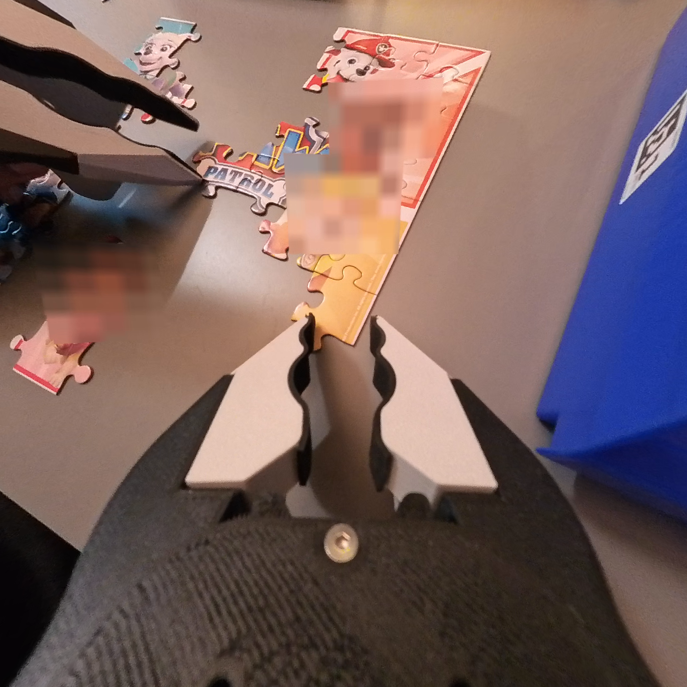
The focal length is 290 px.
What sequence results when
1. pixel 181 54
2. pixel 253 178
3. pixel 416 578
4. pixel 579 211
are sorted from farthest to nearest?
pixel 181 54, pixel 253 178, pixel 579 211, pixel 416 578

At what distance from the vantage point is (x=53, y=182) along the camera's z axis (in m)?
0.21

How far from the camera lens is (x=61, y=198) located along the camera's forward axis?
209 mm

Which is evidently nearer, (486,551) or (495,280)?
(486,551)

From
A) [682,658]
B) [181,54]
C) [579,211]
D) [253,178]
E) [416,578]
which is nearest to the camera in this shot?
[416,578]

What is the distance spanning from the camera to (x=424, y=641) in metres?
0.04

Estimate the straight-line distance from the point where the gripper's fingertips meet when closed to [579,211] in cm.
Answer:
14.4

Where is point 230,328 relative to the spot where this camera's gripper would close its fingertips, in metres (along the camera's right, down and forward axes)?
(-0.065, 0.006, 0.013)

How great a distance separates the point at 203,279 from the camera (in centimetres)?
17.7

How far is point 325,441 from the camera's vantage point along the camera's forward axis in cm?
14.3

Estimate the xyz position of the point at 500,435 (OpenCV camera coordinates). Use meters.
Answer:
(0.040, 0.024, 0.074)

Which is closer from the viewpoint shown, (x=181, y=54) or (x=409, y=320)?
(x=409, y=320)

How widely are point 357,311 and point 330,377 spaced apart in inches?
1.55

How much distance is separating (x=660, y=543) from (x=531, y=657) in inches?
5.30

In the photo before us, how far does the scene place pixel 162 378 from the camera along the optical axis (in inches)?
6.37

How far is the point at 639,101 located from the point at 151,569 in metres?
0.31

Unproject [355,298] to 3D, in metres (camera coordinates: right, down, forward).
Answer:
(0.007, -0.025, 0.162)

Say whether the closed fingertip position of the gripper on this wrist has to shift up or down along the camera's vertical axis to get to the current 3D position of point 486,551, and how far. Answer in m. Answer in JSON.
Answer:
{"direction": "down", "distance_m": 0.050}

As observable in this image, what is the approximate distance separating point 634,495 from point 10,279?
349mm

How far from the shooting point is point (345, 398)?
0.484 feet

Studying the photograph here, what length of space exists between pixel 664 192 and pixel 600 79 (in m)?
0.15

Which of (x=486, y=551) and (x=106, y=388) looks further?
(x=106, y=388)

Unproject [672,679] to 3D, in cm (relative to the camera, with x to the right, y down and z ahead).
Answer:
(12.0, 12.2, 10.5)

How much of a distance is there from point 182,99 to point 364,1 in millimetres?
165

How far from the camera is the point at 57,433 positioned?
0.16 meters

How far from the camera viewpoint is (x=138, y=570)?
50 mm

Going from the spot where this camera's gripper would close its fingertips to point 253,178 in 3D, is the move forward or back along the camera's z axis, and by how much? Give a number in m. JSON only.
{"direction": "forward", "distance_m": 0.041}
